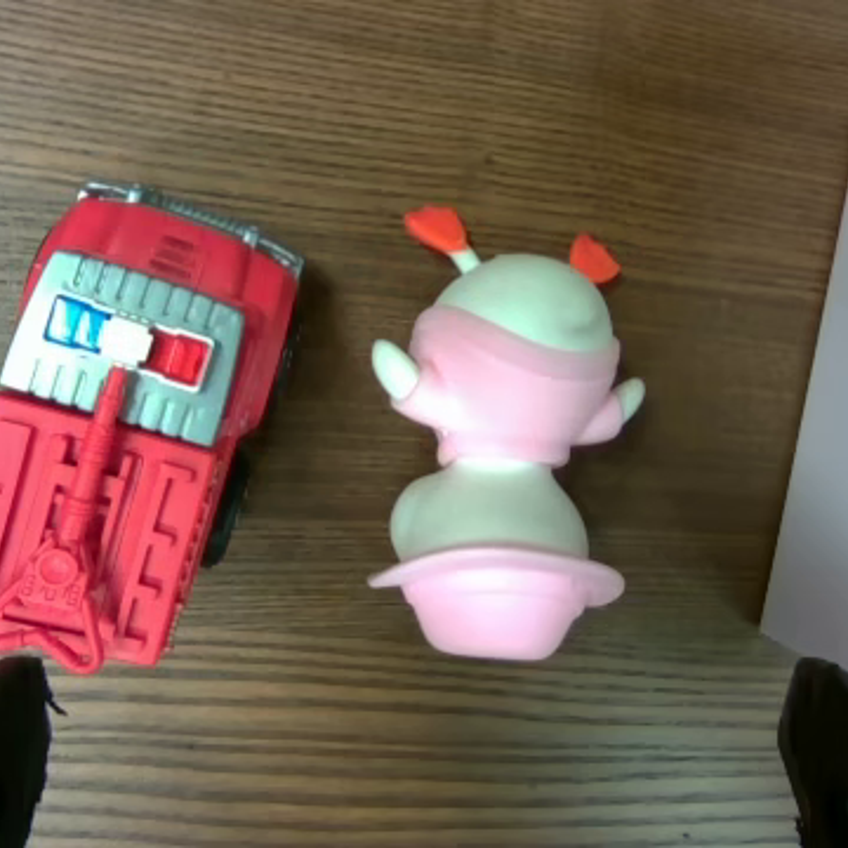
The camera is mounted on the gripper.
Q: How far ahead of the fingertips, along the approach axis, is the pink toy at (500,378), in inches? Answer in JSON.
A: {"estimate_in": 4.0}
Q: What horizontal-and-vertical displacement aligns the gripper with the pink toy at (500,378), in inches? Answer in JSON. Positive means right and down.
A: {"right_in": 0.8, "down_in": 0.0}
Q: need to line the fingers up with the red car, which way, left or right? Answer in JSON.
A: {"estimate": "left"}
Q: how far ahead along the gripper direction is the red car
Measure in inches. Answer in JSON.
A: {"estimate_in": 2.1}
